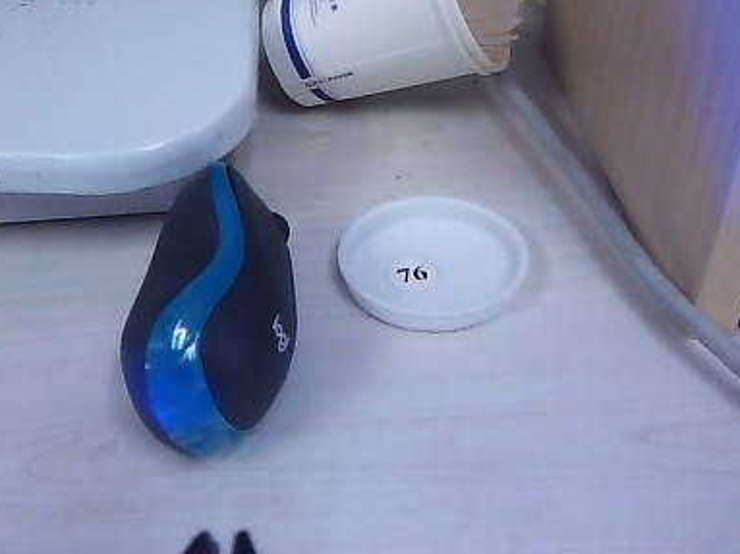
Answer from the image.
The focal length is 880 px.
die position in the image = No die visible.
mouse in view = Yes.
the white lid at [433, 263] side relative to gripper (left/right) = right
tipped paper cup (x, y) = [387, 26]
